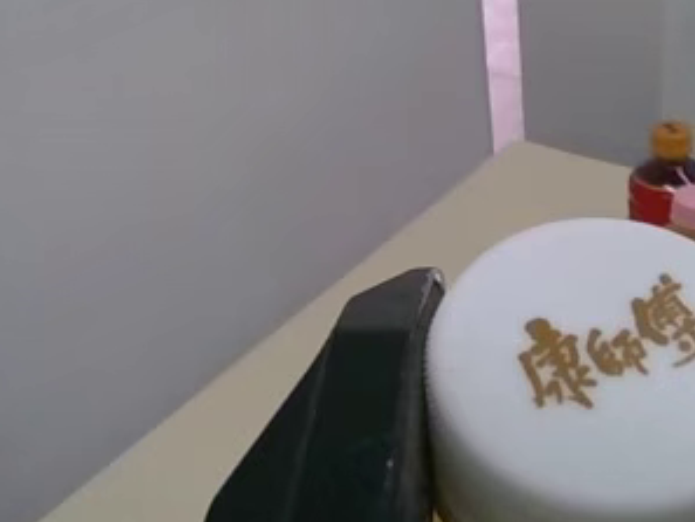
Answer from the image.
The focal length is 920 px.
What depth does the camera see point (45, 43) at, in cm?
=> Roughly 66 centimetres from the viewpoint.
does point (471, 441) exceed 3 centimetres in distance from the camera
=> Yes.
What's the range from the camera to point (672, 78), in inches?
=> 38 inches or so.
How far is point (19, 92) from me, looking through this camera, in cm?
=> 66 centimetres.
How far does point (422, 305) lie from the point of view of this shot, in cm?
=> Approximately 8 centimetres.
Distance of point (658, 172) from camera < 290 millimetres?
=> No.
